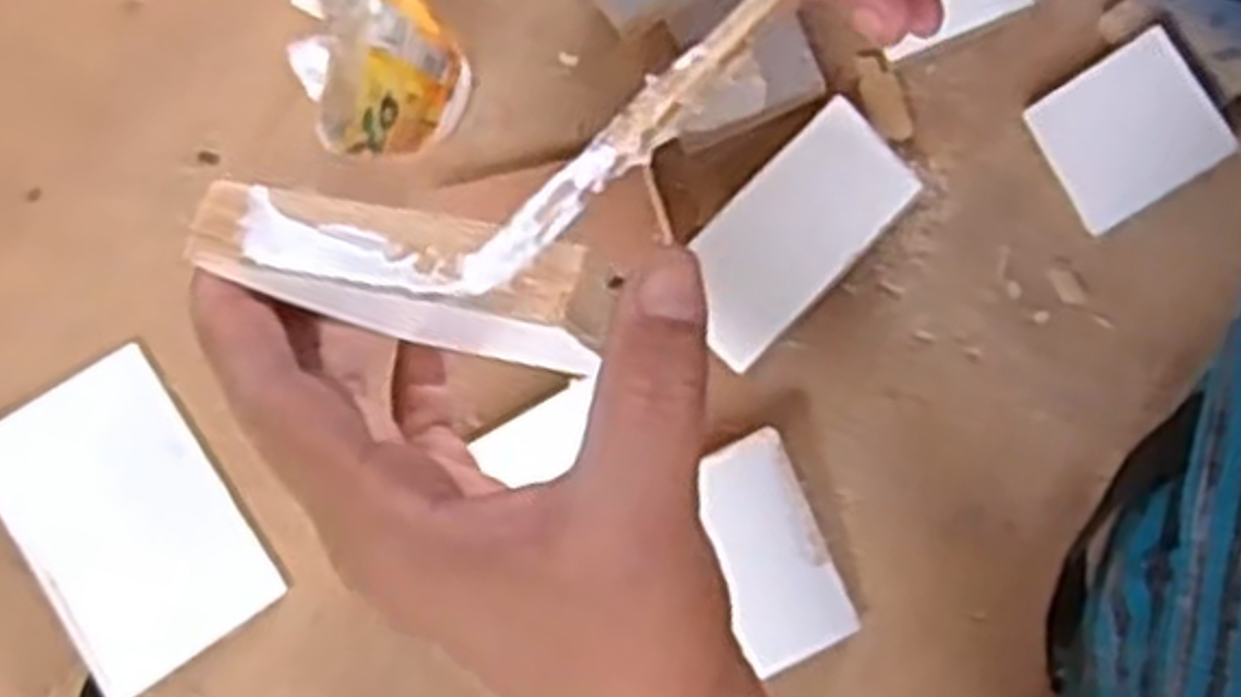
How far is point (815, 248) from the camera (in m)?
0.495
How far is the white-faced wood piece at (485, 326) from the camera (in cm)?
29.4
